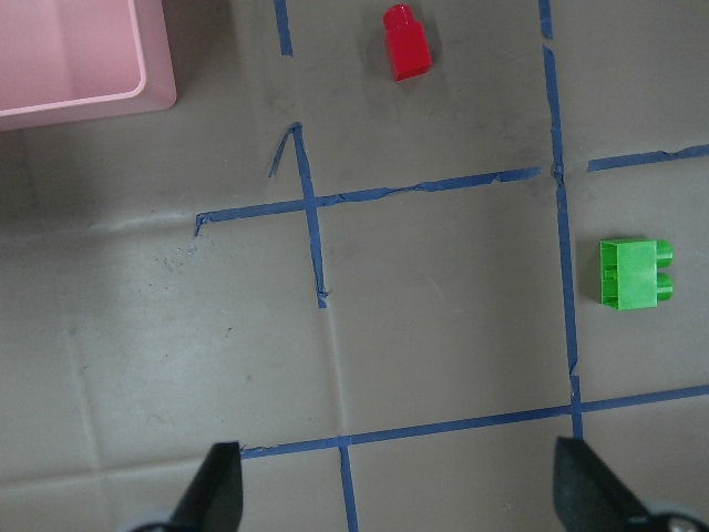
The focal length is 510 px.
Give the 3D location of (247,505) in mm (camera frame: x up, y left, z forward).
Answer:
(-250, 117, 526)

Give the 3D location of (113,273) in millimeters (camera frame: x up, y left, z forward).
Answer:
(-10, 237, 489)

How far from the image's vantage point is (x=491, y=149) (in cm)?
48.4

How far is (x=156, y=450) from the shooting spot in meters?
0.515

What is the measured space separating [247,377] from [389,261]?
0.182 metres

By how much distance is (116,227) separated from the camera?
48.3cm

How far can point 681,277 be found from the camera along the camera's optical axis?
0.506 m

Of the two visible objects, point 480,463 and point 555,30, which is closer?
point 555,30

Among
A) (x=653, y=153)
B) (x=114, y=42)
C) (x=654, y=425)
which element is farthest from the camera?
(x=654, y=425)

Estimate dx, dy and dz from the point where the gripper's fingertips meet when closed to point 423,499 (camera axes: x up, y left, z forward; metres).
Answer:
(-0.185, -0.054, 0.370)

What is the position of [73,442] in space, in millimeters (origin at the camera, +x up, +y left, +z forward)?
(-181, 288, 511)

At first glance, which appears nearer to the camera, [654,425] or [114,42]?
[114,42]

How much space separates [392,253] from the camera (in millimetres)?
495

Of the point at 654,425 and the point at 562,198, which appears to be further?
the point at 654,425

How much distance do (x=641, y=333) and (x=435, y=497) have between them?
0.878 feet

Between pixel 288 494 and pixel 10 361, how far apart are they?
0.304 m

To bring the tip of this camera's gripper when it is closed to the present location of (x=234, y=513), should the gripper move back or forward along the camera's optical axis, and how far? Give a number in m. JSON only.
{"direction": "back", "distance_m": 0.023}

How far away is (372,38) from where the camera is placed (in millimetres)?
467

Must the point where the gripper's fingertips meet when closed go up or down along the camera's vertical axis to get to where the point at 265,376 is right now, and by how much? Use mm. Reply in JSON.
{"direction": "down", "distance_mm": 53}

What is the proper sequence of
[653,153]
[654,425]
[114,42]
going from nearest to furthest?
[114,42]
[653,153]
[654,425]

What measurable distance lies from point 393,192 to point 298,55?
15.2cm

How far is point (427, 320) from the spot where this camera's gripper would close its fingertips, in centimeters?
34.9

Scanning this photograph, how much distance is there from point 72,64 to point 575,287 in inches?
20.28

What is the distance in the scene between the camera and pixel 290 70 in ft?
1.538

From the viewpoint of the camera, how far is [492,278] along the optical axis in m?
0.501

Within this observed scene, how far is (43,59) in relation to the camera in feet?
1.503

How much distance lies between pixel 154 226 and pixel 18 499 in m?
0.317
